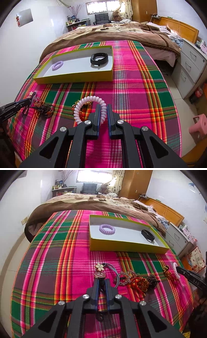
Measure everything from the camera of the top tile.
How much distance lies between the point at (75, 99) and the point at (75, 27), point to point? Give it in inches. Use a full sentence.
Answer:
From the point at (75, 99) to the point at (75, 27) it is 115.1 inches.
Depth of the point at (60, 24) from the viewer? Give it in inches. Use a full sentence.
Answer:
The distance from the camera to the point at (60, 24) is 63.2 inches.
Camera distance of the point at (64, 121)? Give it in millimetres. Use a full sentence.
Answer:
From where the picture was taken, the point at (64, 121) is about 136 millimetres away.
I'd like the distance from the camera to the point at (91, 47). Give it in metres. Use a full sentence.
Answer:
The camera is separated from the point at (91, 47) by 0.273 metres.
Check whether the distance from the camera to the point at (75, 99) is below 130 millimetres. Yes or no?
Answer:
No
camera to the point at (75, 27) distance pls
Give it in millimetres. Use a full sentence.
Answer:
The distance between the lens and the point at (75, 27) is 2052 millimetres.
